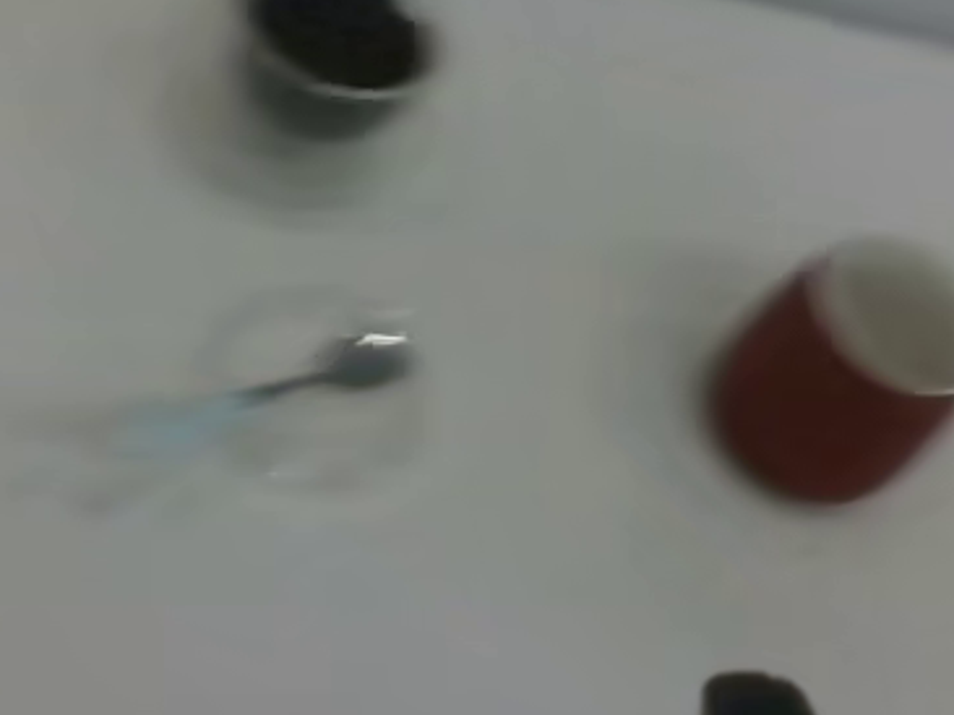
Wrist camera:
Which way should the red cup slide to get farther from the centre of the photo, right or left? Right
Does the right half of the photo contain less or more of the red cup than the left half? More
